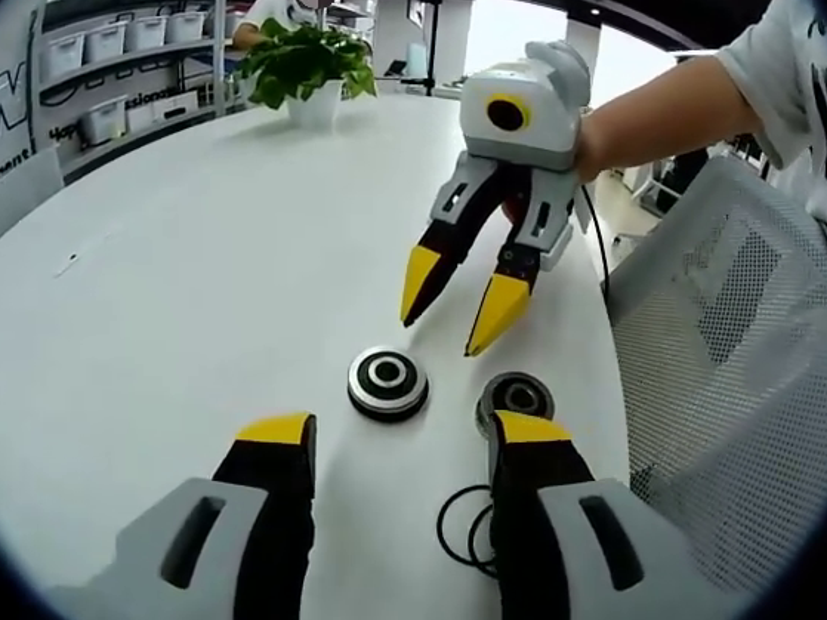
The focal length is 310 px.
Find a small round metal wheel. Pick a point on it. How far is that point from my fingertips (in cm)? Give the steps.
Where the fingertips would meet: pixel (425, 419), depth ≈ 11.6 cm
Small round metal wheel: pixel (386, 379), depth ≈ 15.4 cm
Forward = object depth − fingertip depth = 15.4 − 11.6 = 3.8 cm
Right of the fingertips ≈ -1.9 cm
Down from the fingertips ≈ -0.4 cm
Total distance = √(forward² + right² + down²) = √(3.8² + (-1.9)² + (-0.4)²) = 4.3 cm
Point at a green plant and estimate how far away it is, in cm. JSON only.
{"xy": [295, 61], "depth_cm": 56.0}
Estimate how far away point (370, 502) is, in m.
0.117
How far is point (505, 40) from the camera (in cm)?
381.0
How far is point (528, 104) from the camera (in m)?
0.151
